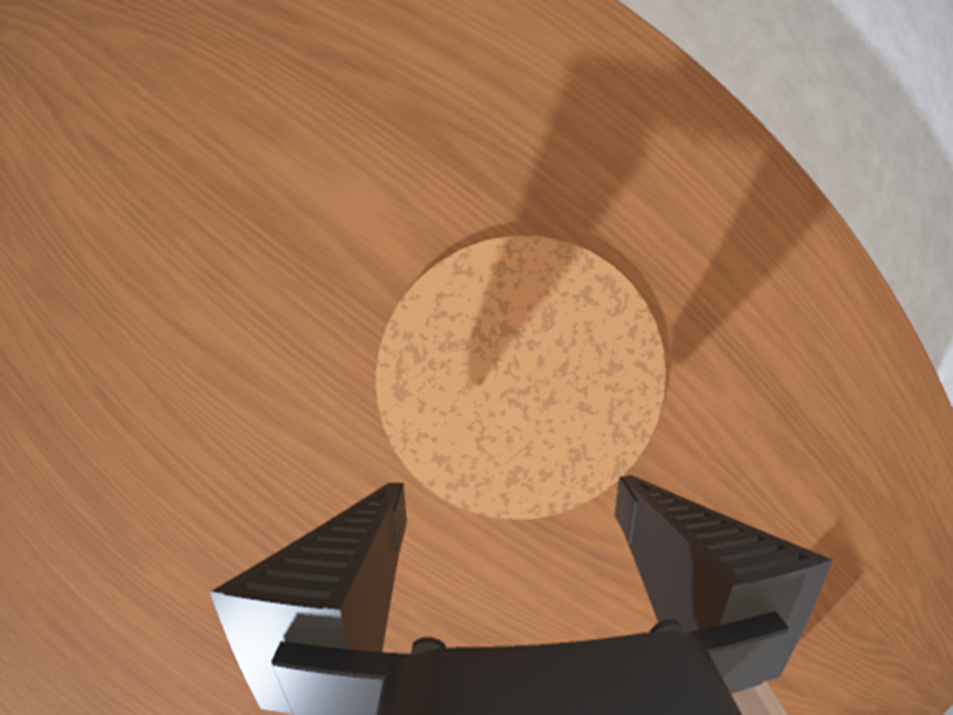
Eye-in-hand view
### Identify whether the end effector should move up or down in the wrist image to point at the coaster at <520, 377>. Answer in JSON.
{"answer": "up"}

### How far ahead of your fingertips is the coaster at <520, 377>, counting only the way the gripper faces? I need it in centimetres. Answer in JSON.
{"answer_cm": 2.8}

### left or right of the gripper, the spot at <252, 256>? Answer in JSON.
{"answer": "left"}

